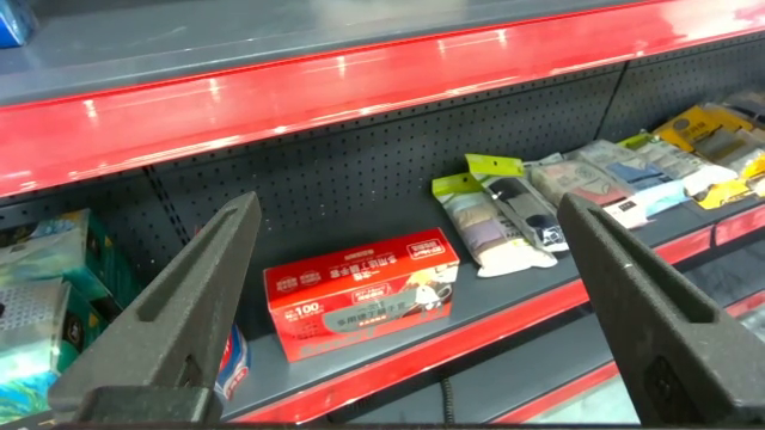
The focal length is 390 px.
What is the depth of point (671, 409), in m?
0.08
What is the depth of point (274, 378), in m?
0.51
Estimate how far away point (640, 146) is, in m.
0.85
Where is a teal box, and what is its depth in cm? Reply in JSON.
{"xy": [51, 324], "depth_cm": 36.3}
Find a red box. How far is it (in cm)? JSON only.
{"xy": [352, 294], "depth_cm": 47.0}
